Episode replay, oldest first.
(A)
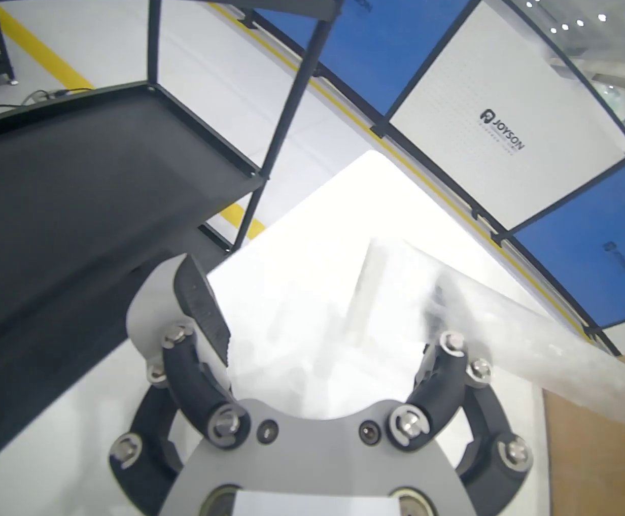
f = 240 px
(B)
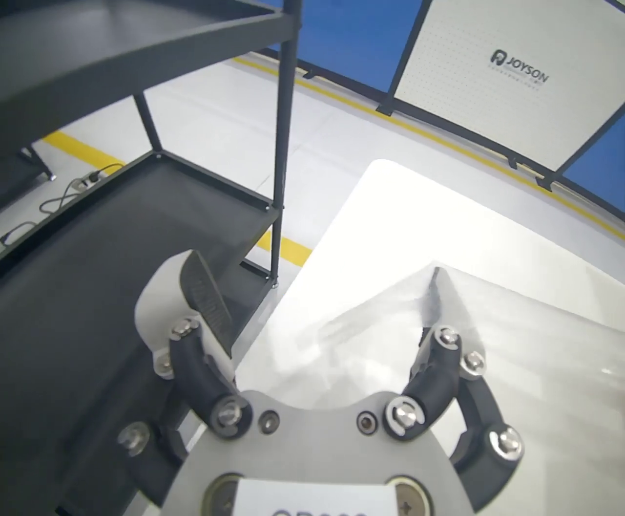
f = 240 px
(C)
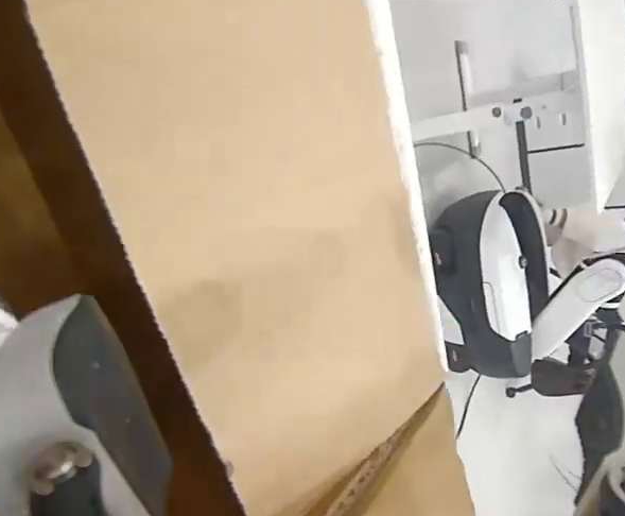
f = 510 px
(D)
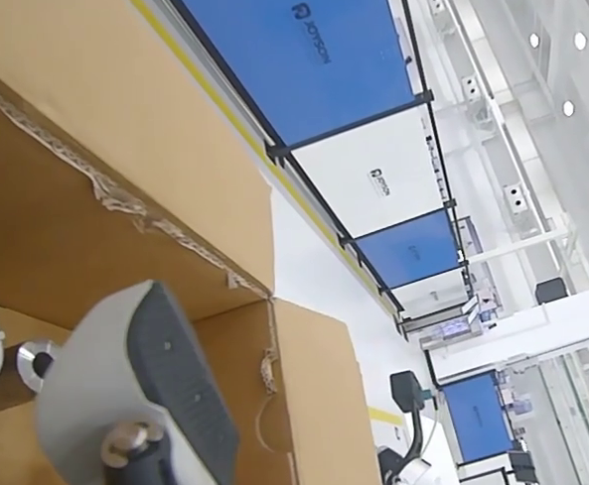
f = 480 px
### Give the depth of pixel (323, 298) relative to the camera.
3.69 metres

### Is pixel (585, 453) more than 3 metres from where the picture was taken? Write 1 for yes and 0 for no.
1

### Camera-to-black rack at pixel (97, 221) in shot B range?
0.47 metres

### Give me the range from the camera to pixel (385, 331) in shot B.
0.19 metres

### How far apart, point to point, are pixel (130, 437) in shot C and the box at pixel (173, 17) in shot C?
0.11 metres

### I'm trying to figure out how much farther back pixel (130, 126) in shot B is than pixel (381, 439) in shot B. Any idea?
1.16 metres

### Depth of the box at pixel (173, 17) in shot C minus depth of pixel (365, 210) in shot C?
-0.06 metres

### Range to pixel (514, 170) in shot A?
1.86 metres

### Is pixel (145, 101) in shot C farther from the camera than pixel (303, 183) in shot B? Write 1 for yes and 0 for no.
0

